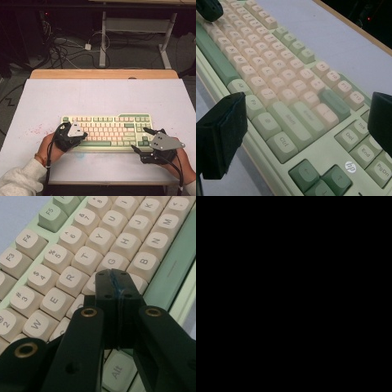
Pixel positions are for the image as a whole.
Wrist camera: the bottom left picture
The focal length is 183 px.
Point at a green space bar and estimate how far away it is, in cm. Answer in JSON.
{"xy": [179, 255], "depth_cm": 12.0}
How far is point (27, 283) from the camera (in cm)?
12.7
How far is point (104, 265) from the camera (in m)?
0.124
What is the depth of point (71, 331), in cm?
6.8
